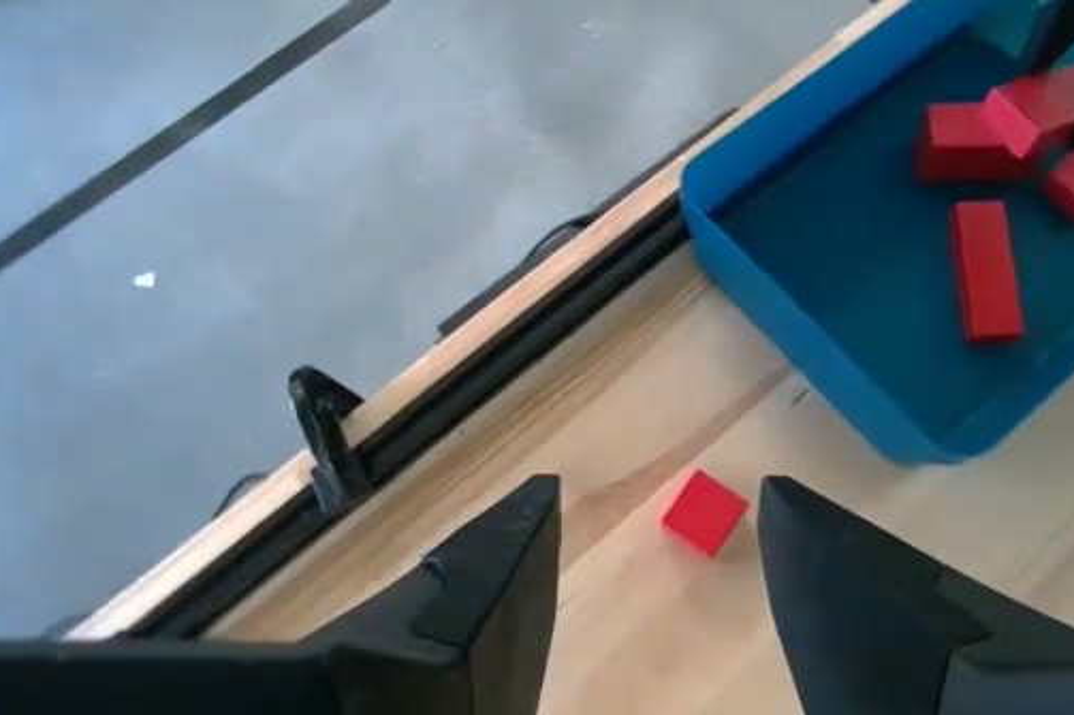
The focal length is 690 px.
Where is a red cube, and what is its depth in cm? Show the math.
Position in the image: (705, 513)
Endpoints: (679, 496), (732, 533)
Span in the image = √((732 − 679)² + (533 − 496)²) = 65 px
Real span ≈ 2.9 cm
Depth = focal length × real span / span in the image = 690 × 2.9 / 65 = 30.8 cm
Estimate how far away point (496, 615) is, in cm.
6.5
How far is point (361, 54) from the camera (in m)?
1.598
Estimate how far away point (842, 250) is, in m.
0.379
